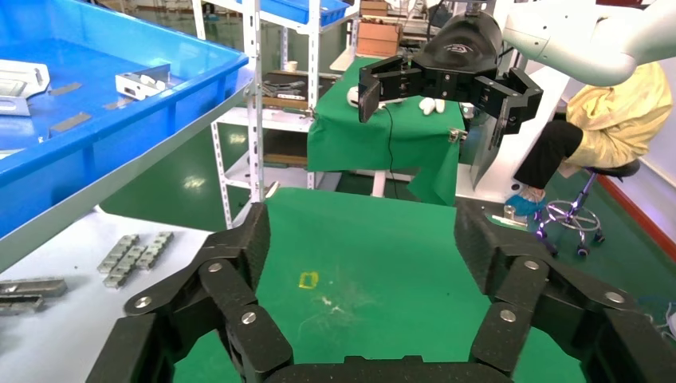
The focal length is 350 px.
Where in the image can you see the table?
(375, 240)

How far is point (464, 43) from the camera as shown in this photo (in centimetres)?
33.0

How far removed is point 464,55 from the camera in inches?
12.80

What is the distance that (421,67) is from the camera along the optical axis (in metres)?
0.331

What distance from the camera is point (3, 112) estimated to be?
0.388 meters

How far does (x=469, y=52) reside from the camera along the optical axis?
0.325 meters
